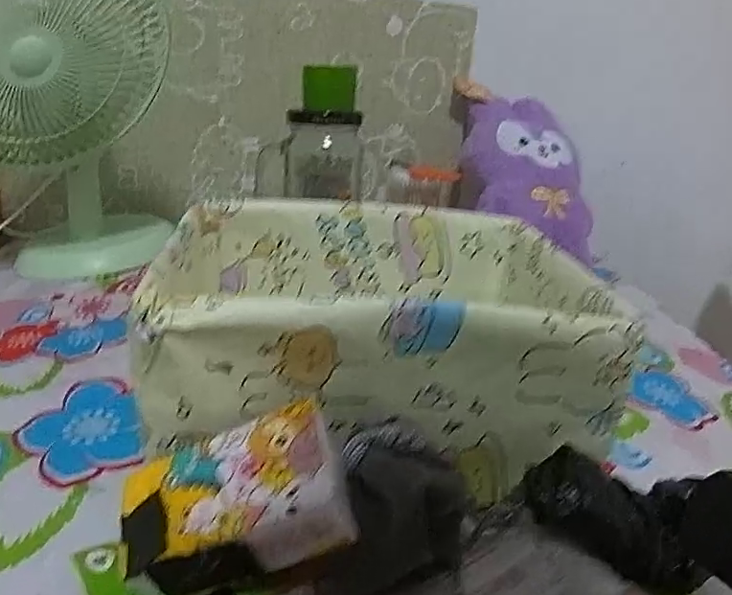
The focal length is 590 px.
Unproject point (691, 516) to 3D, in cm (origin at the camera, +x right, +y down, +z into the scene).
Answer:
(6.4, 3.7, 9.5)

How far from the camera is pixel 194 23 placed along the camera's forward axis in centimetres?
61.3

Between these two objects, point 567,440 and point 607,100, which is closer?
point 567,440

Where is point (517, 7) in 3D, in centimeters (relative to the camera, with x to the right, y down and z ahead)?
(19.2, -37.6, 66.3)

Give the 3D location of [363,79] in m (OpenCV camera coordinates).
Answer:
(0.003, -0.264, 0.672)

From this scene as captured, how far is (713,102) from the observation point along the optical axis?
0.741 m

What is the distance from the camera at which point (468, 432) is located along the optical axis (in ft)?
0.750

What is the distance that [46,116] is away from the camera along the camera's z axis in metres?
0.416

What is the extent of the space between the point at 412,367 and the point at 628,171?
0.687 m

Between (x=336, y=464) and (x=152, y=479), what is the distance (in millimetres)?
66

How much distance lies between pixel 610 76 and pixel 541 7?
0.422 feet

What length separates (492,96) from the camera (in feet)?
2.252

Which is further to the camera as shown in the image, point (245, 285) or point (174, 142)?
point (174, 142)

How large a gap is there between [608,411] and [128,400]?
253 millimetres

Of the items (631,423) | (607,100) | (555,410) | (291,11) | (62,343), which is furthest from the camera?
(607,100)

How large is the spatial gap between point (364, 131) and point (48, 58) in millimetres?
385

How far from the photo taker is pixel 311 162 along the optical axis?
0.557m

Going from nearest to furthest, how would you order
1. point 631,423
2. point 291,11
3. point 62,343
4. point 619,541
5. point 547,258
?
point 619,541, point 547,258, point 631,423, point 62,343, point 291,11

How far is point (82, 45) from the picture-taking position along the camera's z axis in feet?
1.309

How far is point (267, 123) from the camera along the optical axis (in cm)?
67.2

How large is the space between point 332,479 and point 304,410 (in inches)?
1.26

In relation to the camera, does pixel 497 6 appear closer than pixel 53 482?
No

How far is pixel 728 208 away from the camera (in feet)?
2.648
